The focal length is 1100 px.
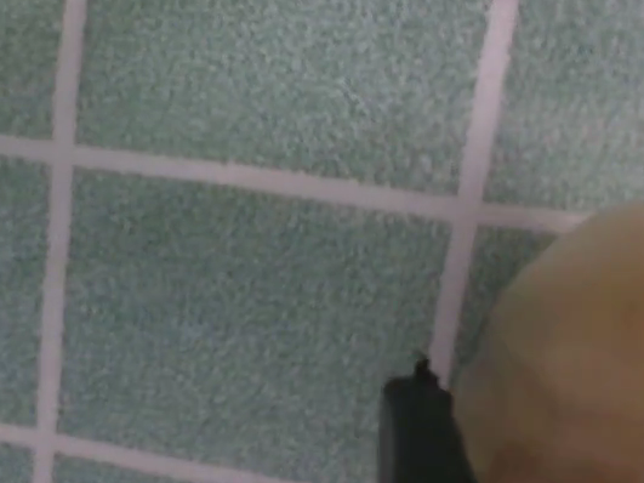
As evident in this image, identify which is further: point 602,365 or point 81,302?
point 81,302

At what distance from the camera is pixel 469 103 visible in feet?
0.409

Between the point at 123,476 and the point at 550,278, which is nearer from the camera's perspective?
the point at 550,278

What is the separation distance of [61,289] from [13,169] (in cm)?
1.6

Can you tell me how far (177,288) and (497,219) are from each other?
3.9 centimetres

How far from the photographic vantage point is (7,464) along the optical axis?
14.6 cm

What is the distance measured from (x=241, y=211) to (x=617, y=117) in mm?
43

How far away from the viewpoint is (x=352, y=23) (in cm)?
12.3

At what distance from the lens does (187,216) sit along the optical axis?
0.434 feet

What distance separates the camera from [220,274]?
0.439 ft

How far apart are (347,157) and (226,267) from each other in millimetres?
20

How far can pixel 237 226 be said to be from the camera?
13.2 cm

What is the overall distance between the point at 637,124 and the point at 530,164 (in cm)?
1.2

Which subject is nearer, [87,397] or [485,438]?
[485,438]

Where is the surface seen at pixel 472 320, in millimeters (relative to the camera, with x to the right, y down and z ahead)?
(17, 9, 132)

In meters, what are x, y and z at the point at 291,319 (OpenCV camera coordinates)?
(-0.004, 0.009, 0.134)

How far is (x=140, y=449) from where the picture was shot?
5.60 inches

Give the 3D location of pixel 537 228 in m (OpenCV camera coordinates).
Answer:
(0.024, -0.002, 0.128)

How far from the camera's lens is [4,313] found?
0.139 metres

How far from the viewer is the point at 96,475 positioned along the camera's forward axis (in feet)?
0.473
